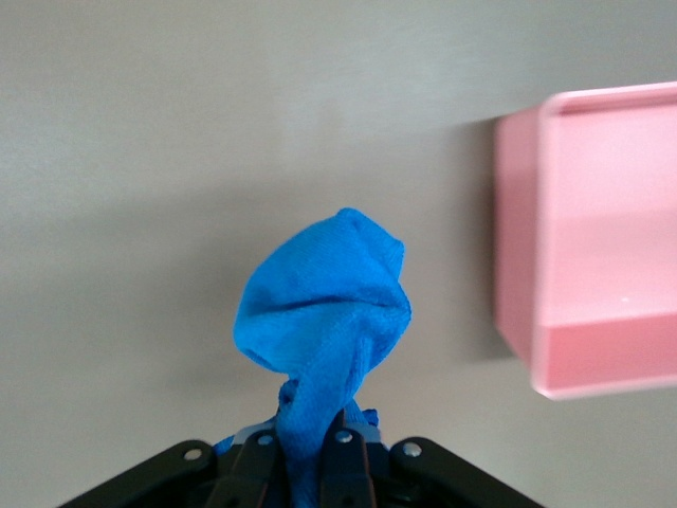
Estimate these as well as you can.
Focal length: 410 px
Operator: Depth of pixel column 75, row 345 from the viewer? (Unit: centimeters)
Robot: It's roughly 39.7 centimeters from the lens.
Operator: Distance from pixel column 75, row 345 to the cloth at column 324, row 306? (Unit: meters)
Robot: Roughly 0.369 meters in a straight line.
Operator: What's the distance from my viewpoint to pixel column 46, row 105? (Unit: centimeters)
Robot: It's about 33.3 centimeters away.
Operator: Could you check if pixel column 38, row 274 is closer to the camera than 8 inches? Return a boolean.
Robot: False
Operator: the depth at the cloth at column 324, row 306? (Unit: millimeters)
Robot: Close to 140 millimeters.
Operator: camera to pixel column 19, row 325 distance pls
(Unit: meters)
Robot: Estimated at 0.388 meters.
